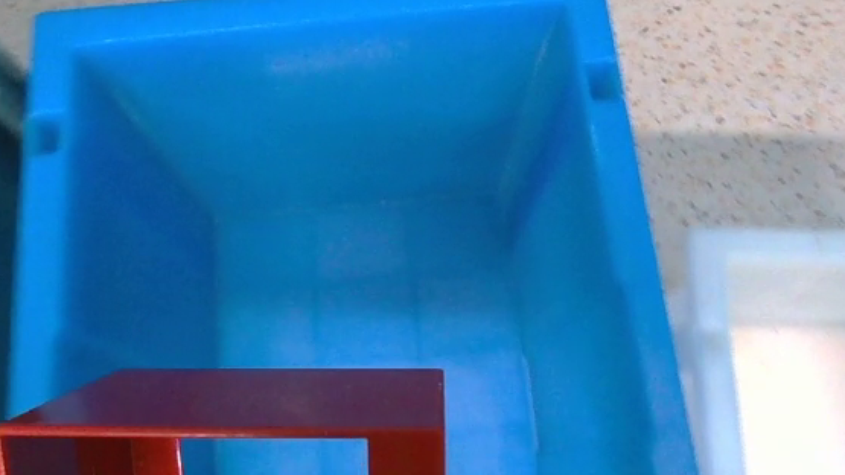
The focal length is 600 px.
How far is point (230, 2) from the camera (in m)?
0.159
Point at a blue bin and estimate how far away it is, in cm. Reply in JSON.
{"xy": [583, 256], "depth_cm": 16.1}
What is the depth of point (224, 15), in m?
0.159
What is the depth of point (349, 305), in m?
0.248
